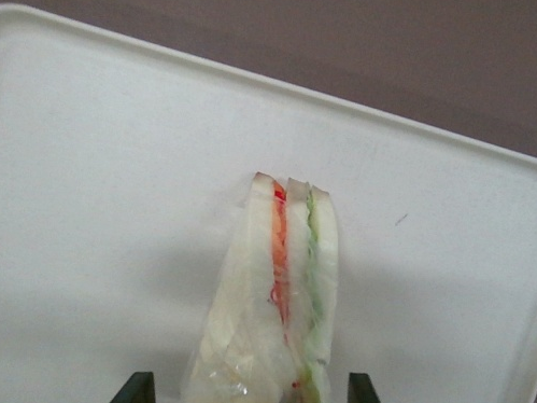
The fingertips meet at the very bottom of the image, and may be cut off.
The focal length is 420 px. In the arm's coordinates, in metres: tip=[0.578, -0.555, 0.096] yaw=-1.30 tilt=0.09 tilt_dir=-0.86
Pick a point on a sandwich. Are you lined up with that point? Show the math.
Sandwich: at (277, 323)
Going straight down, the gripper lands at: (252, 346)
Error right in the picture ~ 0.012 m
Error up in the picture ~ 0.011 m
Picture right, in the arm's axes = (cos(yaw), sin(yaw)) = (cos(-1.30), sin(-1.30)) = (0.267, -0.964)
Picture up, in the arm's axes = (-sin(yaw), cos(yaw)) = (0.964, 0.267)
Move = error right * picture right + error up * picture up = 0.012 * (0.267, -0.964) + 0.011 * (0.964, 0.267) = (0.014, -0.009) m
New position = tip + move = (0.578, -0.555) + (0.014, -0.009) = (0.592, -0.564) m
Distance to move = sqrt(0.014**2 + (-0.009)**2) = 0.017 m
Lined up (within 0.02 m)? 0.017 < 0.02, so yes
